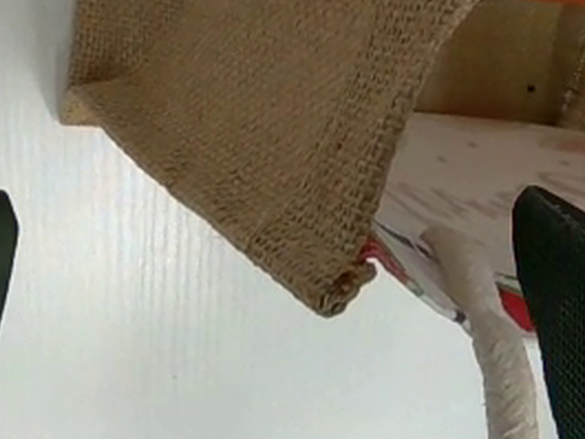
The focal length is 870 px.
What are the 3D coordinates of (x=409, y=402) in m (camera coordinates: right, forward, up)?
(0.050, 0.389, -0.078)

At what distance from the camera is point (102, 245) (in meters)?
0.29

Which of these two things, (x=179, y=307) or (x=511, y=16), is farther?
(x=511, y=16)

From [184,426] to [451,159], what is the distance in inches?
5.58

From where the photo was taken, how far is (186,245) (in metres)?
0.31

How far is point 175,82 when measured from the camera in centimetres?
23.1

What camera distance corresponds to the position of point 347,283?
148 millimetres

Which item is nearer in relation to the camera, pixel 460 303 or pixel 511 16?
pixel 460 303

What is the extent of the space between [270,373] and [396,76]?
0.22 m

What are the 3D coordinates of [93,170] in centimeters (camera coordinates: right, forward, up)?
(-6.6, 28.2, 1.6)

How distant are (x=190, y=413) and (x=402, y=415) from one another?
0.10 metres

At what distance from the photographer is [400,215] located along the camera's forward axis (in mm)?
209

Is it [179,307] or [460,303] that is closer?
[460,303]

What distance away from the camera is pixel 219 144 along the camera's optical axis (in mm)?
201

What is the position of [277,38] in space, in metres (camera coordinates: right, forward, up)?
(-0.004, 0.192, 0.041)

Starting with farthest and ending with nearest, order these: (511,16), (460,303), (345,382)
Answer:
(345,382) > (511,16) > (460,303)

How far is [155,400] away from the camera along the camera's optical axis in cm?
32.4

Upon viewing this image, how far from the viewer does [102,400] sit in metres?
0.31

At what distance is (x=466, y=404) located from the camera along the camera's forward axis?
1.337 ft

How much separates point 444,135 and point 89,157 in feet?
0.41

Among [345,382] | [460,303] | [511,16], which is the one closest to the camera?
[460,303]

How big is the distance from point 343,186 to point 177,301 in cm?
17.4

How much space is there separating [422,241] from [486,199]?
0.08m
